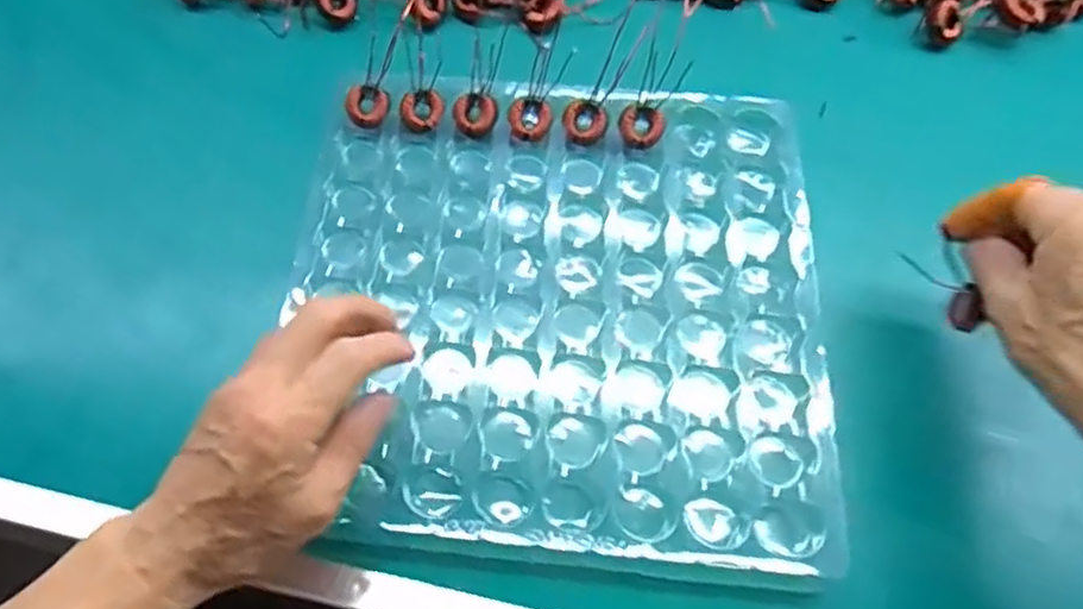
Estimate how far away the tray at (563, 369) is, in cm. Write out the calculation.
Edges: (281, 316), (820, 316)
Physical size ~ 29.7 cm
Apparent size = 820 - 281 = 539 px
Focal length ~ 790 px
Distance = focal length * physical size / apparent size = 790 * 29.7 / 539 = 43.5 cm
